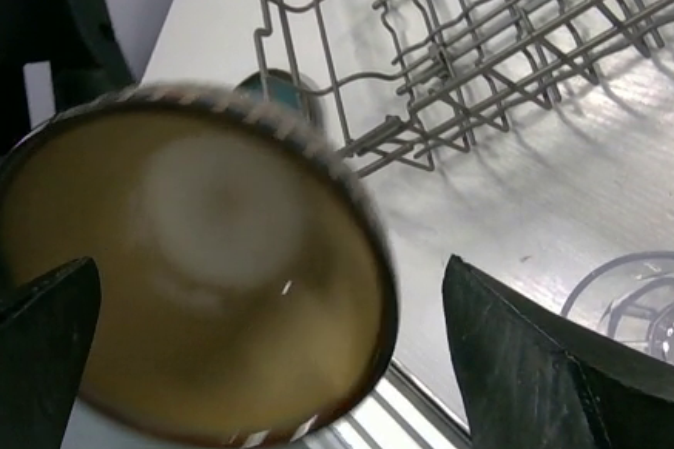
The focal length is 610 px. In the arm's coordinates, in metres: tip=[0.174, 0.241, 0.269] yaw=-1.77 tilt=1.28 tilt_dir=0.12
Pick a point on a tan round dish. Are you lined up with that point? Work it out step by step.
Tan round dish: at (227, 230)
Going straight down, the gripper lands at: (338, 282)
Gap right in the picture ≈ -0.025 m
Gap up in the picture ≈ 0.015 m
Picture right, in the arm's axes = (cos(yaw), sin(yaw)) = (cos(-1.77), sin(-1.77)) = (-0.198, -0.980)
Picture up, in the arm's axes = (-sin(yaw), cos(yaw)) = (0.980, -0.198)
Move = gap right * picture right + gap up * picture up = -0.025 * (-0.198, -0.980) + 0.015 * (0.980, -0.198) = (0.020, 0.022) m
Goal = tip + move = (0.174, 0.241) + (0.020, 0.022) = (0.194, 0.263) m
Length of the move = sqrt(0.020^2 + 0.022^2) = 0.030 m
Lined up (within 0.02 m)? 0.030 >= 0.02, so no
